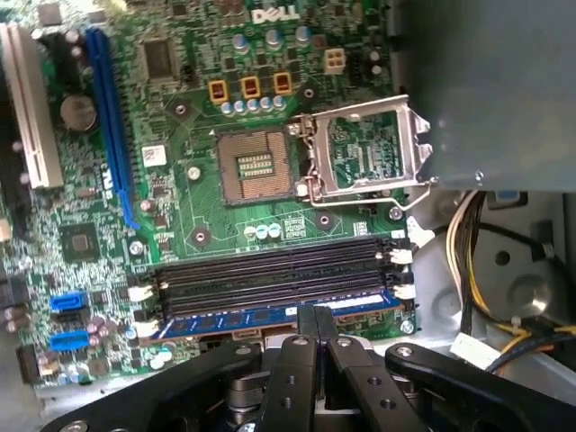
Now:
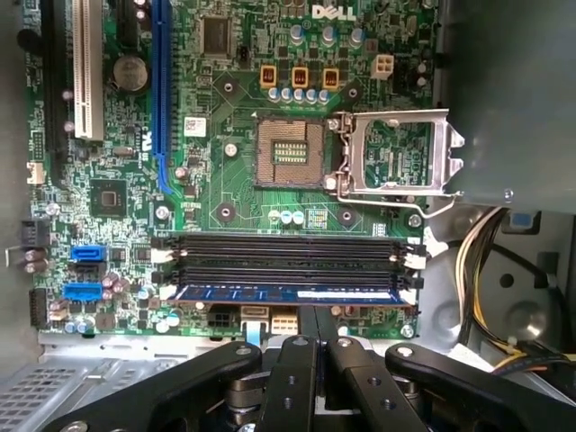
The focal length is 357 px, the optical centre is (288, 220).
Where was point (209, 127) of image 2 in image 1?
[168, 153]
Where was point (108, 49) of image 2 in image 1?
[53, 91]
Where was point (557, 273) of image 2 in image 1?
[554, 241]
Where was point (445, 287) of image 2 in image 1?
[440, 275]
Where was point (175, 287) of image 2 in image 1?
[158, 324]
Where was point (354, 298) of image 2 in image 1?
[345, 307]
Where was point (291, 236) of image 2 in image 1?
[270, 250]
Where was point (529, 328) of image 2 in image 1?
[534, 302]
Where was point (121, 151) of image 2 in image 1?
[84, 193]
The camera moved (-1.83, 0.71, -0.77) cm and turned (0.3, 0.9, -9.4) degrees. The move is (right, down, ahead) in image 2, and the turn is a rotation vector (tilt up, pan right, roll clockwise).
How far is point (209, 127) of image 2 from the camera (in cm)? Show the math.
Match in image 1: (168, 153)
Lens distortion: small
Corrected for the turn = (168, 153) rotated by (-0.3, -0.9, 9.4) degrees = (174, 135)
Shift in x = 174 - 209 = -35 px
Pixels from centre = 174 - 288 = -114 px
Depth = (focal length · move right - pixels from centre · move ahead) / shift = (357 · (-1.83) - (-114) · (-0.77)) / (-35) = (-653.31 - 87.78) / (-35) = -741.09 / (-35) = 21.2 cm
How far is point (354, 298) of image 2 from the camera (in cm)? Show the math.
Match in image 1: (345, 307)
Lens distortion: small
Corrected for the turn = (345, 307) rotated by (-0.3, -0.9, 9.4) degrees = (324, 316)
Shift in x = 324 - 354 = -30 px
Pixels from centre = 324 - 288 = 36 px
Depth = (focal length · move right - pixels from centre · move ahead) / shift = (357 · (-1.83) - 36 · (-0.77)) / (-30) = (-653.31 - (-27.72)) / (-30) = -625.59 / (-30) = 20.9 cm
